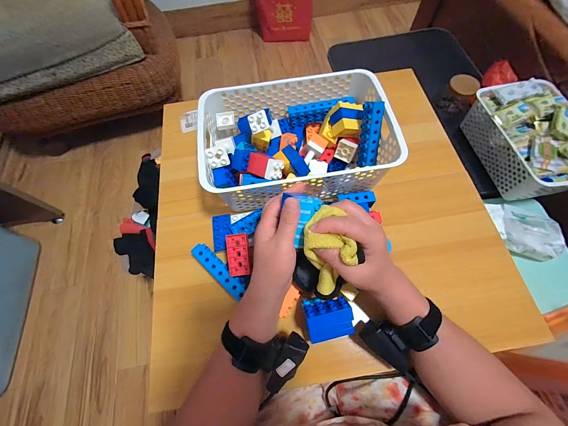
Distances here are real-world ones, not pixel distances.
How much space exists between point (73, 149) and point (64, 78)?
1.414ft

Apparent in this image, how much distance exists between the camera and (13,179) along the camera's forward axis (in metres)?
1.100

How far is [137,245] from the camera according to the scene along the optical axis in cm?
65.5

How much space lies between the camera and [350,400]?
0.389 metres

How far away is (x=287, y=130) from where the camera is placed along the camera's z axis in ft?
1.544

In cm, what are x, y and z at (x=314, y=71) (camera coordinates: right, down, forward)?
(17.1, -79.2, 136.2)

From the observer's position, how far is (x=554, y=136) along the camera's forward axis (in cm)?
60.6

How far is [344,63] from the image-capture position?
3.135ft

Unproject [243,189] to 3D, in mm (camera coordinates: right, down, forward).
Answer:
(-60, -36, 366)

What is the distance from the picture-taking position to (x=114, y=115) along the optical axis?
104.0cm

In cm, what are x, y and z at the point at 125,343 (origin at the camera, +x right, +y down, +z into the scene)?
(-53.4, 44.2, 82.3)

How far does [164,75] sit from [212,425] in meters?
1.123

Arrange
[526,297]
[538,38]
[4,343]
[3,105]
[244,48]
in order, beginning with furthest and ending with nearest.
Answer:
[244,48] > [3,105] > [4,343] > [538,38] > [526,297]

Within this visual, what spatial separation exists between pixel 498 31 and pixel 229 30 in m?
1.411

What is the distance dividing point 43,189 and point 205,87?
0.904 m

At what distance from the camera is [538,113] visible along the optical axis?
24.44 inches

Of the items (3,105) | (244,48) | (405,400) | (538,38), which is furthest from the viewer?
(244,48)

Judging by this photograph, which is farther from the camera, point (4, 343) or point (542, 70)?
point (4, 343)

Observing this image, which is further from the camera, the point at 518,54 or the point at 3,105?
the point at 3,105

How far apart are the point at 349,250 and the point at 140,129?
1287mm

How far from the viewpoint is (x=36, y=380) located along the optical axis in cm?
77.0

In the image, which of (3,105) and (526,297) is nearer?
(526,297)

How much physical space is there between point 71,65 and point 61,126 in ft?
0.860
